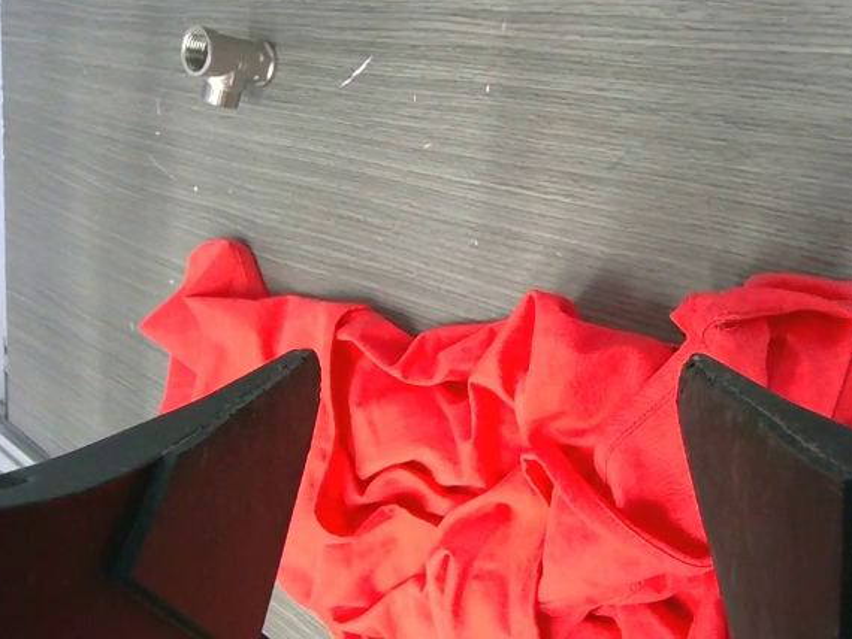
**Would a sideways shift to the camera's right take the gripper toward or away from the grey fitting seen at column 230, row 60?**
away from

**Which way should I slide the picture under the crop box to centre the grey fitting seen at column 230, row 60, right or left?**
right

